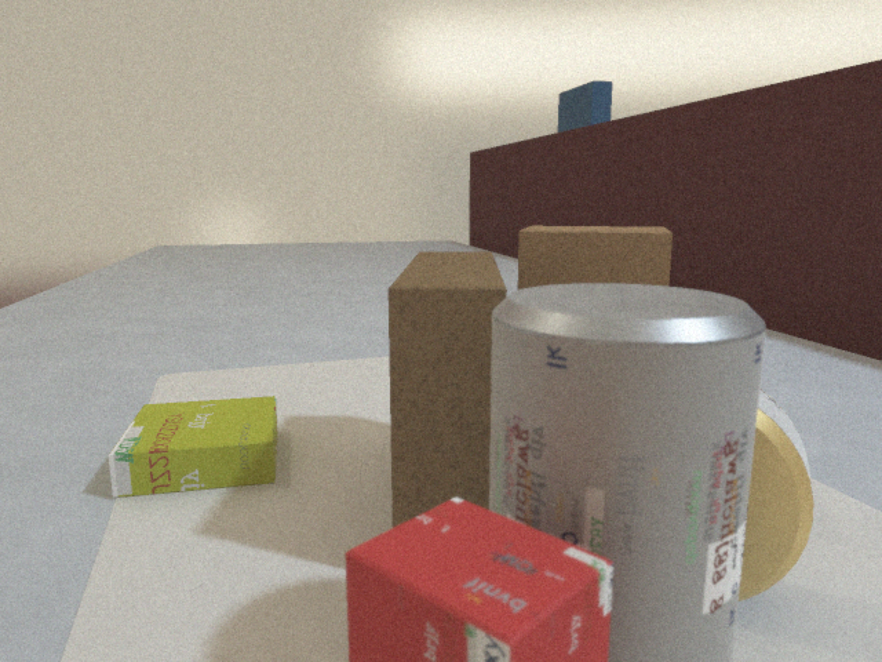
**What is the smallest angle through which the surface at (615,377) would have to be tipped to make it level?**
Roughly 90 degrees.

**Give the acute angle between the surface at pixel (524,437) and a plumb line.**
Roughly 0 degrees.

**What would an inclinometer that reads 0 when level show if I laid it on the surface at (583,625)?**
Roughly 90 degrees.

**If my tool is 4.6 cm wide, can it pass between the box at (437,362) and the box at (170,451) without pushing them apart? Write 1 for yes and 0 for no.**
1

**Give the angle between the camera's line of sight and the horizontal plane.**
Roughly 12 degrees.

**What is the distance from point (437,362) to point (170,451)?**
Roughly 16.9 cm.

